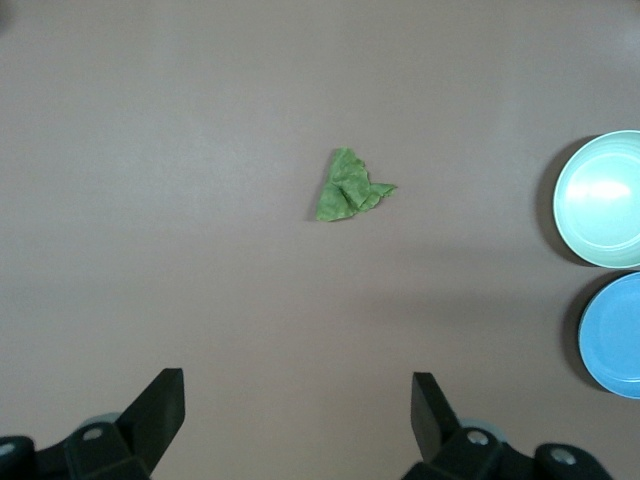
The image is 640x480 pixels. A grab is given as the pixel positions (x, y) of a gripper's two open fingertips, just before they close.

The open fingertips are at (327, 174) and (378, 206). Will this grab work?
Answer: Yes

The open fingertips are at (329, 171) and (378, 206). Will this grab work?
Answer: Yes

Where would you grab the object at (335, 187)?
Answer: [[325, 175], [375, 209]]

